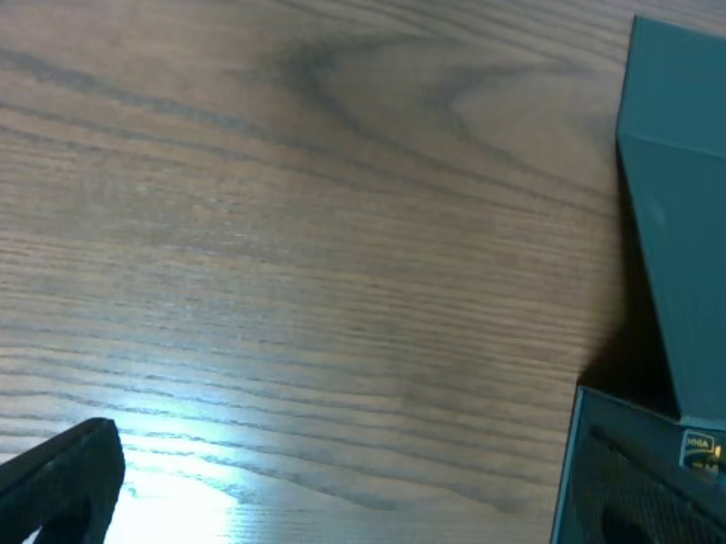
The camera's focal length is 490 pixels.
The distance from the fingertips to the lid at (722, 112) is 0.372 m.
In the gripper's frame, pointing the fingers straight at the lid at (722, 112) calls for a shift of 0.254 m right and 0.025 m up.
